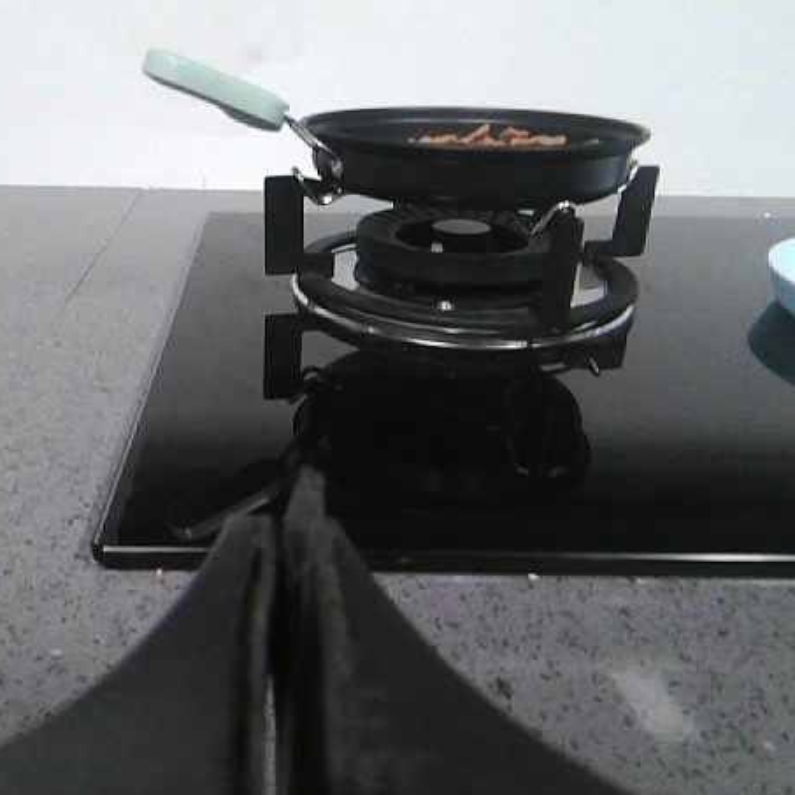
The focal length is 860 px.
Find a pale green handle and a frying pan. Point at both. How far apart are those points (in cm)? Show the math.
Pale green handle: at (244, 100), depth ≈ 36.7 cm
Frying pan: at (369, 153), depth ≈ 37.1 cm
Gap across the image ≈ 5.8 cm
Depth gap = 37.1 − 36.7 = 0.4 cm
Distance = √(gap across the image² + depth gap²) = √(5.8² + 0.4²) = 5.8 cm
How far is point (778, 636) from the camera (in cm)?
22.6
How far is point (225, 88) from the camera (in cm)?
36.6
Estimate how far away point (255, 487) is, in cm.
28.3
